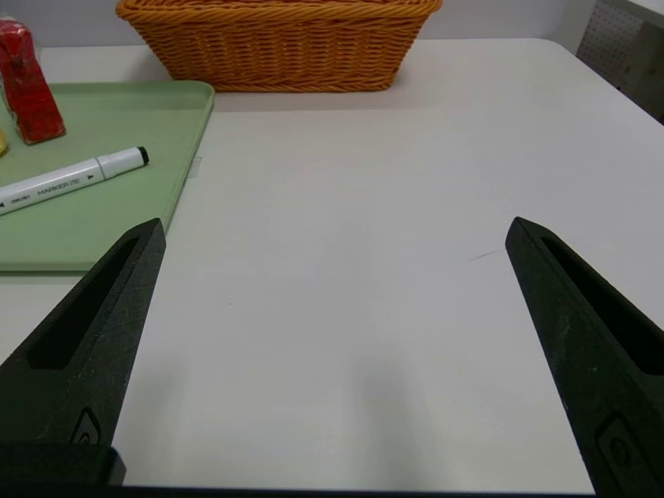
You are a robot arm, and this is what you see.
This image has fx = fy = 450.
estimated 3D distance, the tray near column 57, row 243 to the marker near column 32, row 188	5.7 centimeters
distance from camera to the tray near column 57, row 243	27.5 centimeters
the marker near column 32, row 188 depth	29.8 centimeters
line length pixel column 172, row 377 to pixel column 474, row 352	14.9 centimeters
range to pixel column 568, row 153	37.4 centimeters
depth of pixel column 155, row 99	43.6 centimeters
